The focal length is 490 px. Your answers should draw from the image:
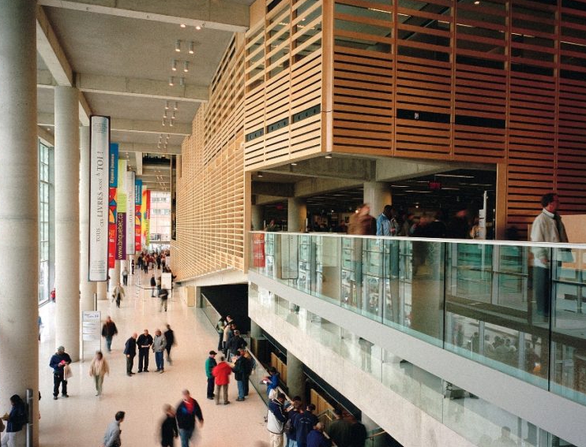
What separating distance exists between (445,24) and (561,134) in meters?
3.42

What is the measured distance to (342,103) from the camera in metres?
8.94

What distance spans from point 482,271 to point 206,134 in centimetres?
1712

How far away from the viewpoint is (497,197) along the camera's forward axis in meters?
9.76

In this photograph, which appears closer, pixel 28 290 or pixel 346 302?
pixel 346 302

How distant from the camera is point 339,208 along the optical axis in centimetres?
2984

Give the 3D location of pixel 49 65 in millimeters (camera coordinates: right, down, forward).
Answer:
(-7200, -4693, 15049)

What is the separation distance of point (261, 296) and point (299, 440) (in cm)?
560

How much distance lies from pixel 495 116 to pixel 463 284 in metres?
6.22

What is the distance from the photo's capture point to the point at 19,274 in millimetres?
9350

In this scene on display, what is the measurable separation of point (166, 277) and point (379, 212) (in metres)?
14.6

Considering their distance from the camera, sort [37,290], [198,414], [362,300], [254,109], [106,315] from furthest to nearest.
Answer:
[106,315] → [254,109] → [37,290] → [198,414] → [362,300]

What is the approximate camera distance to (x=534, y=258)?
3803 millimetres

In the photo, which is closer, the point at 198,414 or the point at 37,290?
the point at 198,414

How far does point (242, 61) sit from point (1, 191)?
6717mm

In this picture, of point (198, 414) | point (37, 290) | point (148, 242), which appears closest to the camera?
point (198, 414)

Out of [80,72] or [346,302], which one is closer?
[346,302]

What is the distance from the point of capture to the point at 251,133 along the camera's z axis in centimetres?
1260

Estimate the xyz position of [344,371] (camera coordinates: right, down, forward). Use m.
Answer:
(0.84, 2.40, 7.76)

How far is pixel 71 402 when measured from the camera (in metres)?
11.1

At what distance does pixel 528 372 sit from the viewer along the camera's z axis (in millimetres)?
3826

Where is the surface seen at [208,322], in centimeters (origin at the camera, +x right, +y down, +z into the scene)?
(-350, 419, 2050)

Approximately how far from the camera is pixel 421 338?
5.38 metres
